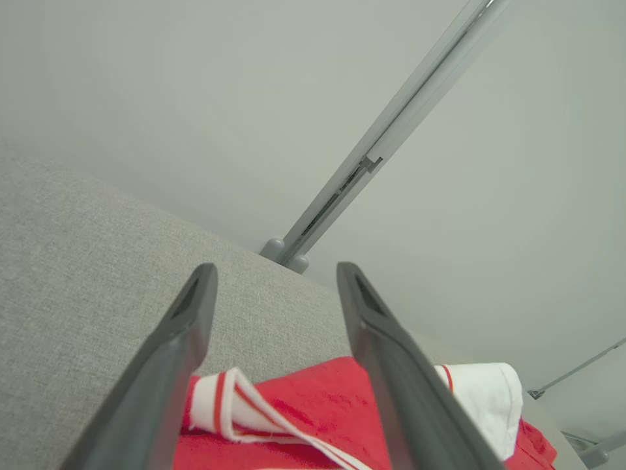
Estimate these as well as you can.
The garment near (318, 405): more than 9 centimeters from the lens or not? Write 1 for yes and 0 for no. -> 1
Tell me whether the surface at (134, 150) is closer to the camera than the surface at (30, 449). Write 1 for yes and 0 for no. -> 0
What's the distance from my viewpoint to the surface at (405, 132)? -> 60 centimeters
